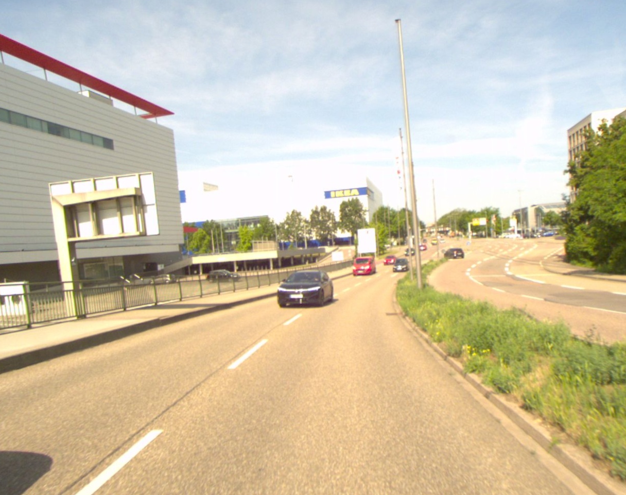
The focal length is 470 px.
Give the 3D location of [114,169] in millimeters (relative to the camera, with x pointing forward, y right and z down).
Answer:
(72220, -29710, -11370)

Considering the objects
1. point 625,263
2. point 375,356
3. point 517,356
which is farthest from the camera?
point 625,263

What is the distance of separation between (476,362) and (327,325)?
7471 millimetres

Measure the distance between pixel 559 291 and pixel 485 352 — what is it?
17.8m

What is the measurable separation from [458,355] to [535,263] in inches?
1941

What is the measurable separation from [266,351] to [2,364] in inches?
181

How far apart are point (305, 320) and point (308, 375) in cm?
783

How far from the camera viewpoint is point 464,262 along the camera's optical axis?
199ft

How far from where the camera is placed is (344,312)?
1785cm

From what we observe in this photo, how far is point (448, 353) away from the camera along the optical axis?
24.7ft

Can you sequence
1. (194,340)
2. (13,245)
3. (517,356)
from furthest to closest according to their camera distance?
(13,245) → (194,340) → (517,356)

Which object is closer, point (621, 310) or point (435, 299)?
point (621, 310)

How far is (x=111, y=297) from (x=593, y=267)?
4179 cm

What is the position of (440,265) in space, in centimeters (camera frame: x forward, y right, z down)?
(5701, 1575, 234)

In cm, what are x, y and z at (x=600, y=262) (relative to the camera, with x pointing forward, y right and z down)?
(4295, 2696, 148)

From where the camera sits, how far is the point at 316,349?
981 cm

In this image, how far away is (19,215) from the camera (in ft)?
182

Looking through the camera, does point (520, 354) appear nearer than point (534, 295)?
Yes

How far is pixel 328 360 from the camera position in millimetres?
8721

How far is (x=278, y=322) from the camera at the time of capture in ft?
49.5

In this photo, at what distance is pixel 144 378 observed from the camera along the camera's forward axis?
24.7 feet

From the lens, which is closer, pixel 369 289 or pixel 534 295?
pixel 534 295

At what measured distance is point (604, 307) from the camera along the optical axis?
47.4ft
